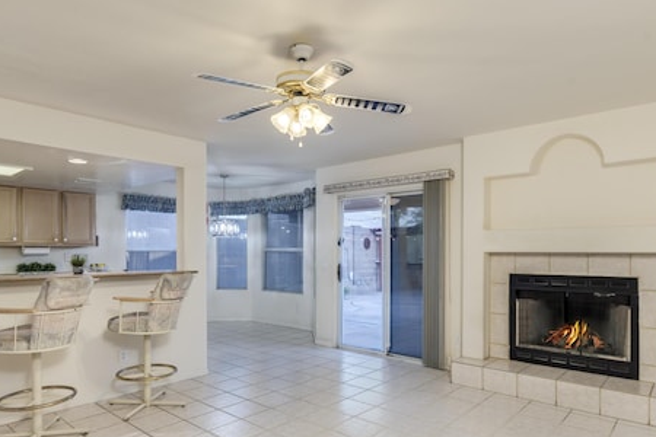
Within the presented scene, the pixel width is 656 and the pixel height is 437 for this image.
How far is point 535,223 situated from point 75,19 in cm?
396

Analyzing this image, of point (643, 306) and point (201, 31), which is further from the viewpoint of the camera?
point (643, 306)

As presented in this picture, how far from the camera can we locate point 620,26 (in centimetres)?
235

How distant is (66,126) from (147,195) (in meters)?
3.42

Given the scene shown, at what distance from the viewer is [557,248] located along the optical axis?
3.94m

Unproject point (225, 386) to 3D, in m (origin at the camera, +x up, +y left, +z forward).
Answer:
(-1.61, 0.98, 4.07)

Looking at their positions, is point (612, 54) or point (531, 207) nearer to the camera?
point (612, 54)

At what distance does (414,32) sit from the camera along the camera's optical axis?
93.7 inches

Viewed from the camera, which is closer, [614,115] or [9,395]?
[9,395]

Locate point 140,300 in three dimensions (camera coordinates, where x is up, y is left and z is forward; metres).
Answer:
(-0.66, 1.49, 3.41)

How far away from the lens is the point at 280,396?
380 centimetres

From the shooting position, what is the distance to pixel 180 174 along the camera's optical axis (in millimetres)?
4437

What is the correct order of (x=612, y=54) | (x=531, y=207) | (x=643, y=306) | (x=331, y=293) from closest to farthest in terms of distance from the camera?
(x=612, y=54) → (x=643, y=306) → (x=531, y=207) → (x=331, y=293)

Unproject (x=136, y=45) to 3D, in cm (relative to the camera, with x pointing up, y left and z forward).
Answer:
(95, 106, 248)

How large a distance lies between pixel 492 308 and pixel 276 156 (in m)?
2.93

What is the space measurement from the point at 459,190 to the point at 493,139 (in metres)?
0.67

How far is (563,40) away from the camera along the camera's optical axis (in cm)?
249

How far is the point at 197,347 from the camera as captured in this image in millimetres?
4387

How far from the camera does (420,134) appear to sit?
14.5ft

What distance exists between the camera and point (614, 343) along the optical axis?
3753mm

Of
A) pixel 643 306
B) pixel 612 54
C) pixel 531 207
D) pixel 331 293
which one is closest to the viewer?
pixel 612 54

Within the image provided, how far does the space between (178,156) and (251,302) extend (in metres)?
4.14

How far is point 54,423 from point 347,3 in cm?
349
